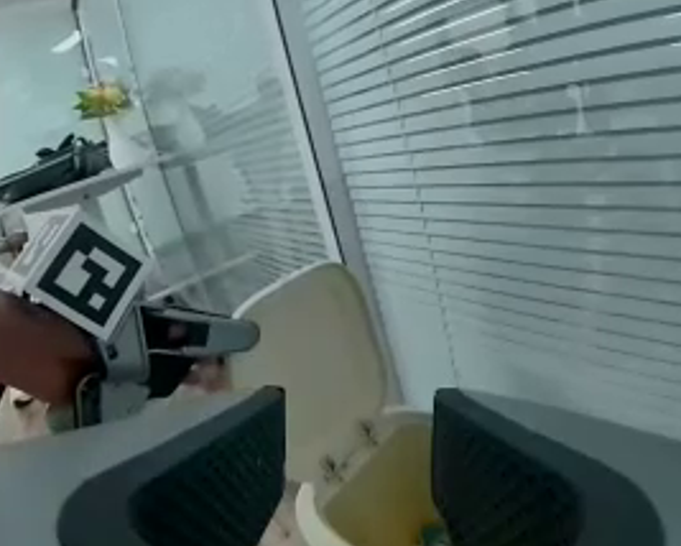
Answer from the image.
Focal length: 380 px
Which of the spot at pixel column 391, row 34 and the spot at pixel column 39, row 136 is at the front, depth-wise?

The spot at pixel column 391, row 34

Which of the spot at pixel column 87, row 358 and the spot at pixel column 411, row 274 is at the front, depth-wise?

The spot at pixel column 87, row 358

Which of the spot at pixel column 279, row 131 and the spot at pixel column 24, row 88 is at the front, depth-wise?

The spot at pixel column 279, row 131

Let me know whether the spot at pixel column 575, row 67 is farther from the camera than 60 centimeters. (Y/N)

N

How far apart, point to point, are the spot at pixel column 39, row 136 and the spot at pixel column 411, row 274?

271.5 centimeters

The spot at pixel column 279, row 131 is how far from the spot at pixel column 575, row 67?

47.1 centimeters

